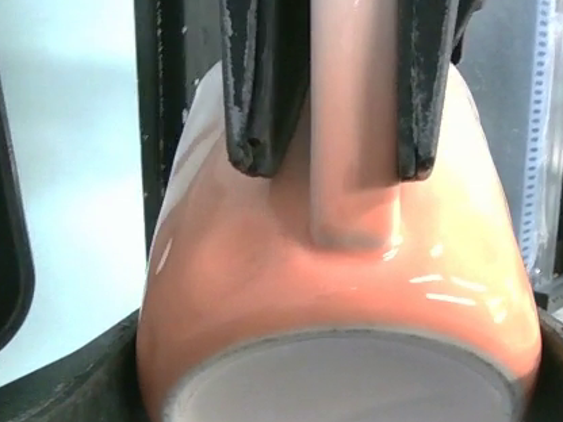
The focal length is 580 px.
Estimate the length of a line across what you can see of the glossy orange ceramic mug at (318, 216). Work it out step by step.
Real size ~ 7.3 cm
Endpoints: (149, 265), (492, 167)
Size in pixels = sqrt((492 - 149)**2 + (265 - 167)**2) = 357 px
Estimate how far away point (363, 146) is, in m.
0.089
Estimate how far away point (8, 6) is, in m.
0.257
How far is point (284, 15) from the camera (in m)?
0.091
